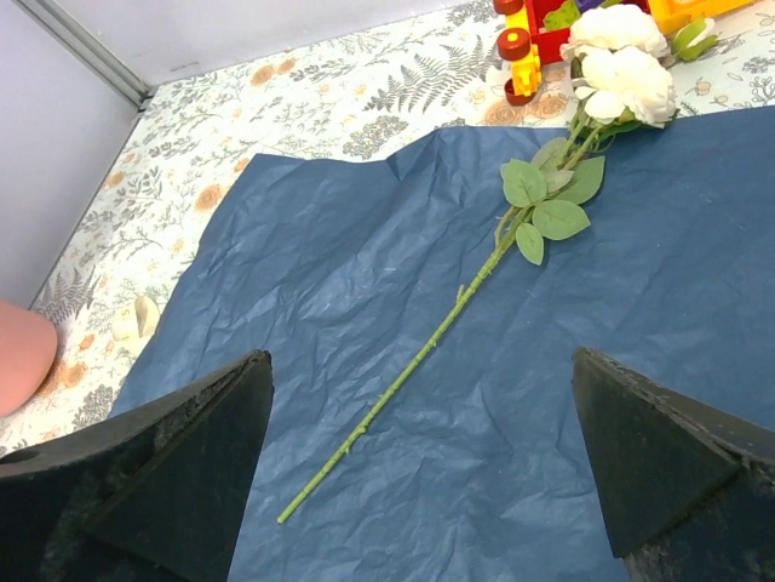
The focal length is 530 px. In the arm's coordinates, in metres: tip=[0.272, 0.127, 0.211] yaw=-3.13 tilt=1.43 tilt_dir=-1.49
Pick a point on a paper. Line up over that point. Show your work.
Paper: at (681, 303)
Going straight down, the gripper lands at: (566, 488)
Error right in the image: about 0.086 m
Error up in the image: about 0.105 m
Image right, in the arm's axes = (cos(yaw), sin(yaw)) = (cos(-3.13), sin(-3.13)) = (-1.000, -0.012)
Image up, in the arm's axes = (-sin(yaw), cos(yaw)) = (0.012, -1.000)
Move = error right * image right + error up * image up = 0.086 * (-1.000, -0.012) + 0.105 * (0.012, -1.000) = (-0.085, -0.106) m
Goal = tip + move = (0.272, 0.127) + (-0.085, -0.106) = (0.187, 0.021) m
Distance to move = sqrt((-0.085)^2 + (-0.106)^2) = 0.136 m
Lined up before the move (within 0.02 m)? 0.136 >= 0.02, so no
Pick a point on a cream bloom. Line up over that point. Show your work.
Cream bloom: at (626, 78)
Going straight down, the gripper lands at: (566, 488)
Error right in the image: about 0.089 m
Error up in the image: about 0.265 m
Image right, in the arm's axes = (cos(yaw), sin(yaw)) = (cos(-3.13), sin(-3.13)) = (-1.000, -0.012)
Image up, in the arm's axes = (-sin(yaw), cos(yaw)) = (0.012, -1.000)
Move = error right * image right + error up * image up = 0.089 * (-1.000, -0.012) + 0.265 * (0.012, -1.000) = (-0.086, -0.266) m
Goal = tip + move = (0.272, 0.127) + (-0.086, -0.266) = (0.186, -0.139) m
Distance to move = sqrt((-0.086)^2 + (-0.266)^2) = 0.280 m
Lined up before the move (within 0.02 m)? 0.280 >= 0.02, so no
